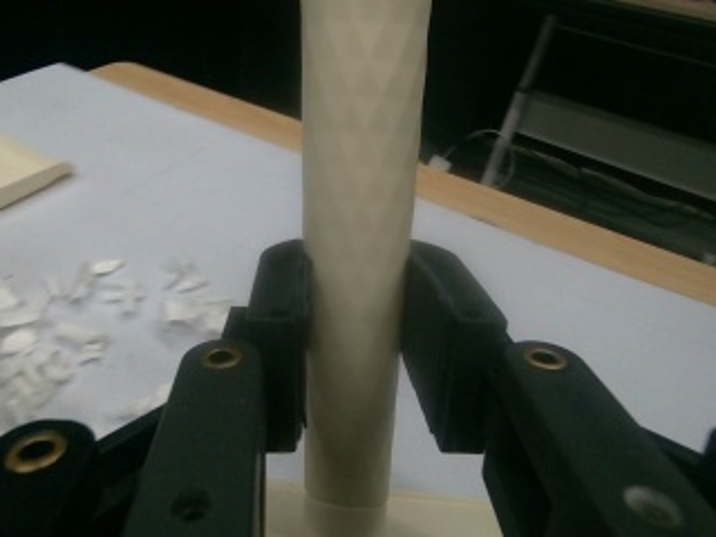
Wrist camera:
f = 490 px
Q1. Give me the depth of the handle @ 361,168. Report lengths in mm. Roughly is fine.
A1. The depth is 85mm.

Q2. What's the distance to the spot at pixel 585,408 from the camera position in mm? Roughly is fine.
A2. Close to 65mm.

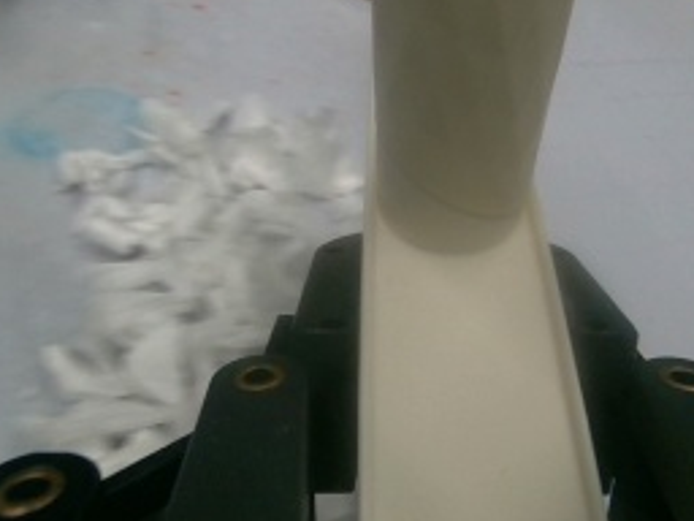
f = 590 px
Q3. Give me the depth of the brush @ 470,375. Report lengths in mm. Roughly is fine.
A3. The depth is 76mm.

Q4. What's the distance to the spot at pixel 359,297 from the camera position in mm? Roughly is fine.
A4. Close to 89mm.

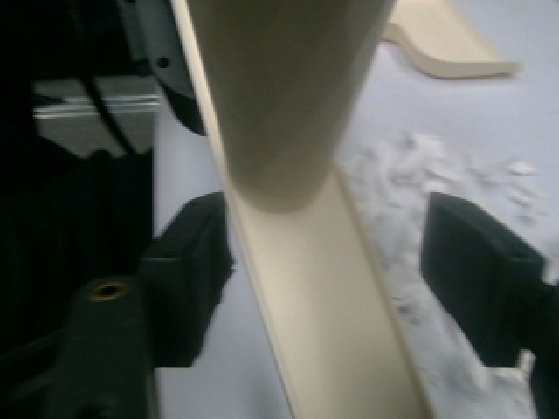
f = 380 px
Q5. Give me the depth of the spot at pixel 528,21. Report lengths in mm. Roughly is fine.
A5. The depth is 430mm.

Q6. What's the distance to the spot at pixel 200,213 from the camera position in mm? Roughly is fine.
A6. Close to 89mm.

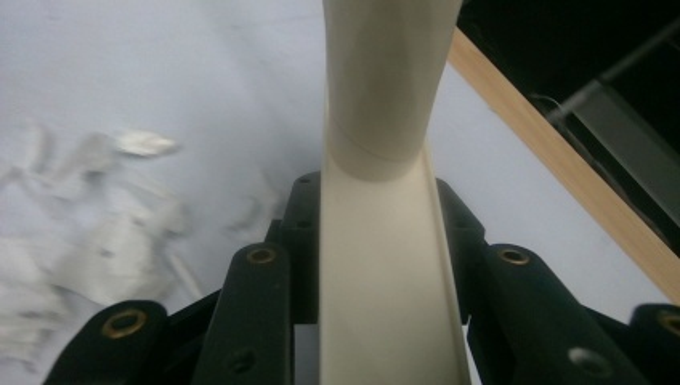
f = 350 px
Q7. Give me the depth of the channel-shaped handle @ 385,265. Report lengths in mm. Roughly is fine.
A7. The depth is 76mm.

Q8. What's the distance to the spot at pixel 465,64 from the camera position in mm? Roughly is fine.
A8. Close to 315mm.

